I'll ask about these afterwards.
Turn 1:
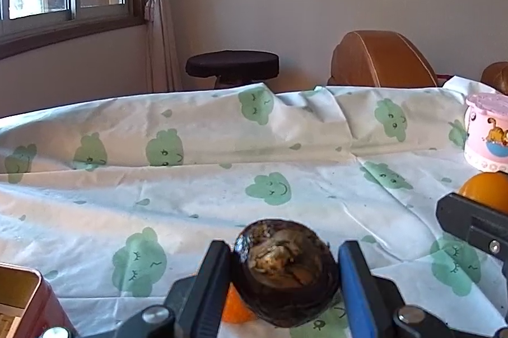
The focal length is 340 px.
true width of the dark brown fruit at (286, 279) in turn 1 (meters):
0.035
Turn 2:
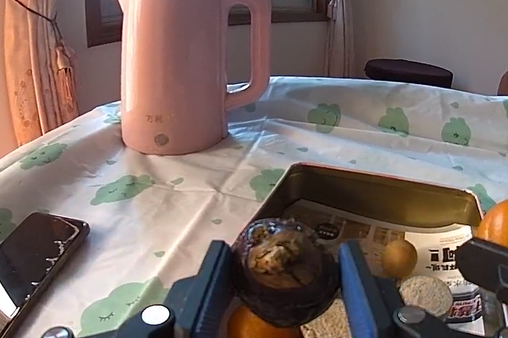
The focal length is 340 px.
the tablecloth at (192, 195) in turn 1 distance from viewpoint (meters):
0.321
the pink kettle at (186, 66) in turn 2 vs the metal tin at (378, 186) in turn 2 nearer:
metal tin
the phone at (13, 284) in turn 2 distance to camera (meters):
0.174
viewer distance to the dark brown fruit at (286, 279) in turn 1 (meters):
0.105
